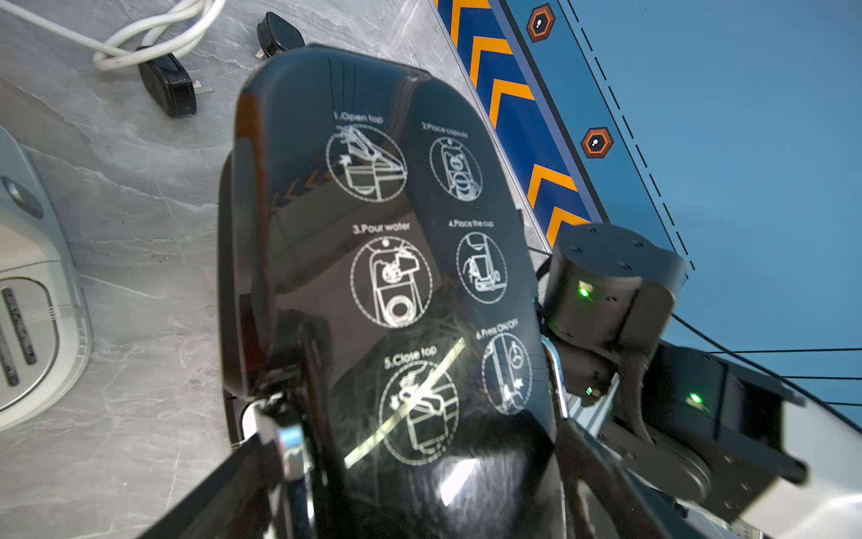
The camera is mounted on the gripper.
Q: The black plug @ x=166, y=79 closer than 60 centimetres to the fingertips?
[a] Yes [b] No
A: a
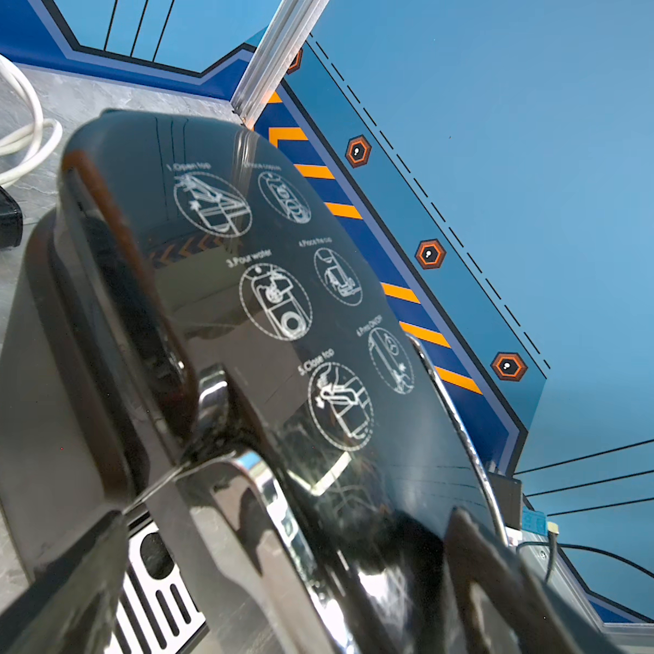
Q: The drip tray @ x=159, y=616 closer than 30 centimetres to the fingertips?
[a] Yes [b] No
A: a
